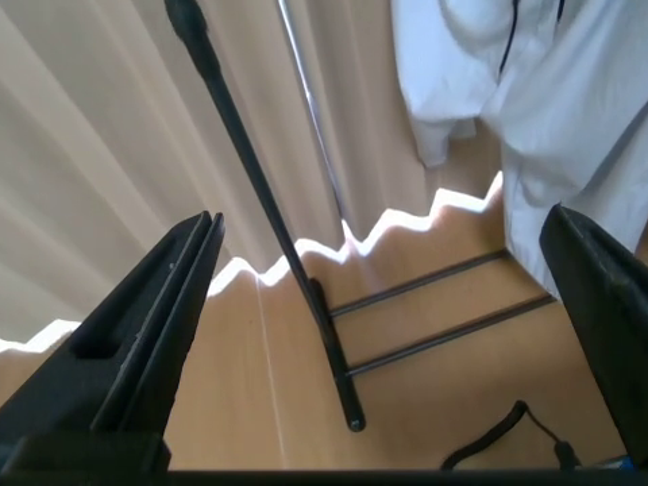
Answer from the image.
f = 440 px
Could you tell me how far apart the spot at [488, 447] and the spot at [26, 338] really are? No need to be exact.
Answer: The 3D distance between the spot at [488, 447] and the spot at [26, 338] comes to 45 inches.
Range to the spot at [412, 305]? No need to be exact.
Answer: The camera is separated from the spot at [412, 305] by 40 inches.
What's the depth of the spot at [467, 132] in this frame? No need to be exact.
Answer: The depth of the spot at [467, 132] is 36 inches.
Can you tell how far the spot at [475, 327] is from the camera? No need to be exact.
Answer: From where the picture was taken, the spot at [475, 327] is about 38 inches away.
